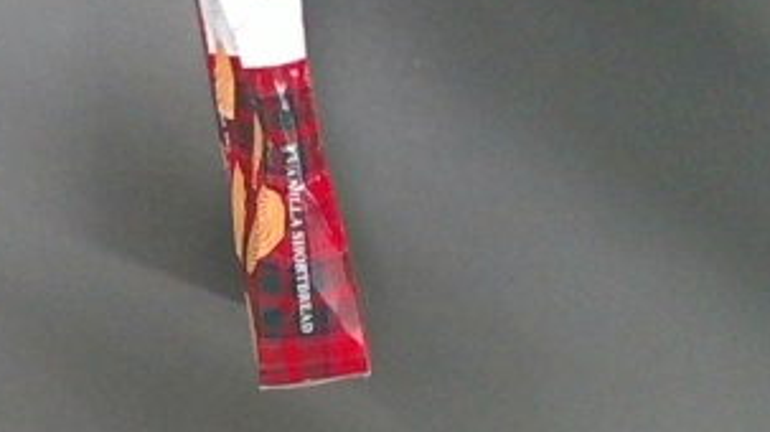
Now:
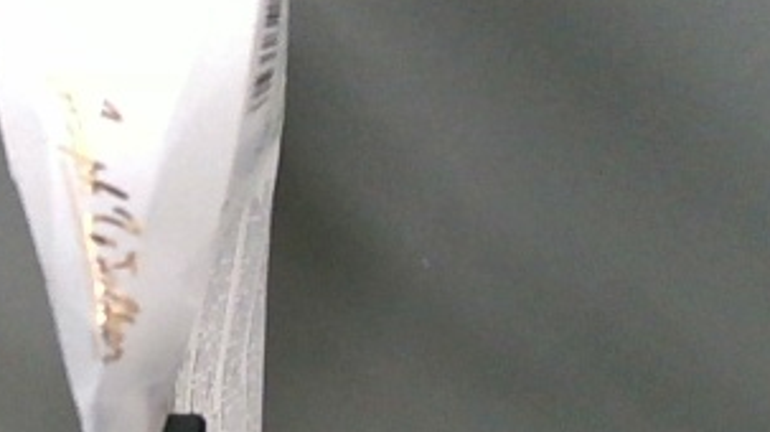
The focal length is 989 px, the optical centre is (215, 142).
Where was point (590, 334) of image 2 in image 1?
[548, 102]
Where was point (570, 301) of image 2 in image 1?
[529, 78]
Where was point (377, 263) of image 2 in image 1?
[380, 66]
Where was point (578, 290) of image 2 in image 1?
[534, 70]
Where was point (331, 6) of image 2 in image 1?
out of view
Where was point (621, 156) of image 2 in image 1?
out of view
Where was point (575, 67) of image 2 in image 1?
out of view
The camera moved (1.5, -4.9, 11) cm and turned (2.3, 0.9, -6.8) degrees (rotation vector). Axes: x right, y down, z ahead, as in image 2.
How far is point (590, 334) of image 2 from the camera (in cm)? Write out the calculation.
In image 1: (548, 102)
Lens distortion: small
Without the rotation = (548, 102) rotated by (-2.3, -0.9, 6.8) degrees = (531, 180)
Disparity in y = 180 - 334 = -154 px
Pixels from centre = 180 - 142 = 38 px
Depth = (focal length × move down - pixels from centre × move ahead) / disparity = (989 × (-4.9) - 38 × 11) / (-154) = (-4846.1 - 418) / (-154) = -5264.1 / (-154) = 34.2 cm
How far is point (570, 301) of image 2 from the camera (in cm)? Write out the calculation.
In image 1: (529, 78)
Lens distortion: small
Without the rotation = (529, 78) rotated by (-2.3, -0.9, 6.8) degrees = (515, 154)
Disparity in y = 154 - 301 = -147 px
Pixels from centre = 154 - 142 = 12 px
Depth = (focal length × move down - pixels from centre × move ahead) / disparity = (989 × (-4.9) - 12 × 11) / (-147) = (-4846.1 - 132) / (-147) = -4978.1 / (-147) = 33.9 cm
